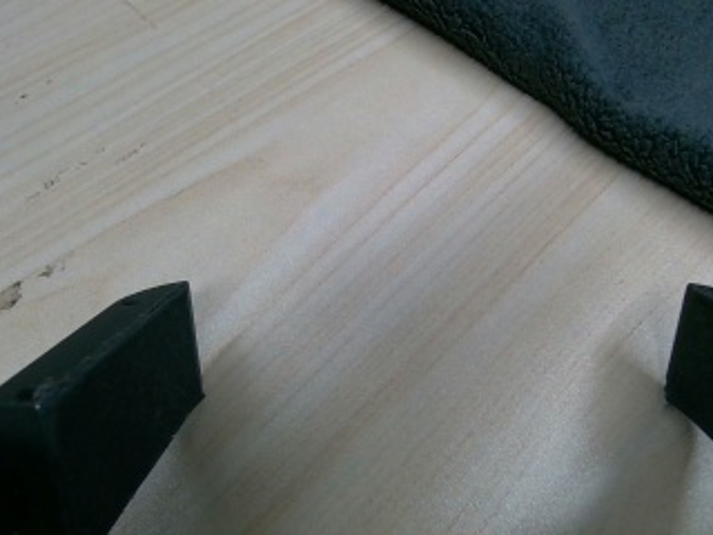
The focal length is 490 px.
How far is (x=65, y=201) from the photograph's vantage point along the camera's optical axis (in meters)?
0.12

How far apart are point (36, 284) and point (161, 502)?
5.7 cm

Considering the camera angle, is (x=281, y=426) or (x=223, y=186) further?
(x=223, y=186)

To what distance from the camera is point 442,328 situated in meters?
0.10

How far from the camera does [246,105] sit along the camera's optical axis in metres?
0.13

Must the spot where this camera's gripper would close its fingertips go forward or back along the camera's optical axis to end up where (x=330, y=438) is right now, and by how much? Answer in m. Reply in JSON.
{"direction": "back", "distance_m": 0.020}

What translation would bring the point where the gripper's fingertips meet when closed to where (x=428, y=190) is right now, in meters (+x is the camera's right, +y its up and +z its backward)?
(0.000, 0.026, -0.004)

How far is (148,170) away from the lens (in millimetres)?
125

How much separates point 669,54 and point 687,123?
2.6 centimetres

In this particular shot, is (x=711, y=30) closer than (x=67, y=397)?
No

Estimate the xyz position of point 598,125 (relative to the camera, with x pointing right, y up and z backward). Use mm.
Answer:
(61, 35, -117)

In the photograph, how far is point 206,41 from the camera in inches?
5.76

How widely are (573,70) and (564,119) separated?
0.040 feet

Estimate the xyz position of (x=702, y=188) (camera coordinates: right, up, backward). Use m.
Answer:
(0.081, 0.018, -0.107)

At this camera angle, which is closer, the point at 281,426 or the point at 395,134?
the point at 281,426

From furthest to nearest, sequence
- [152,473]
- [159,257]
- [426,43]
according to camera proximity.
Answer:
[426,43] → [159,257] → [152,473]

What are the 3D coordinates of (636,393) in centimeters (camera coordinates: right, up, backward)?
(5.5, -2.5, -9.2)

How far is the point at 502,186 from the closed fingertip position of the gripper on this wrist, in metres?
0.03

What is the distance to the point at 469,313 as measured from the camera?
0.335 feet

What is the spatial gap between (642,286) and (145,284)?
0.11m

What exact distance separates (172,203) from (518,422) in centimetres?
9.2

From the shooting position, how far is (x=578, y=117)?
0.12 metres

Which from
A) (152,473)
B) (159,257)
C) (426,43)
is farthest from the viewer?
(426,43)

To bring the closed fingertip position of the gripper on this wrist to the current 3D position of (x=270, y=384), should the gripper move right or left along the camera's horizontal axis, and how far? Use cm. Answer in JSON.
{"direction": "left", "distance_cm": 3.5}

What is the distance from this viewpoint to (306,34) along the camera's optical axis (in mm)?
145

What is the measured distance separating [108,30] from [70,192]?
6.1 cm

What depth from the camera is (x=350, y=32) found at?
0.14m
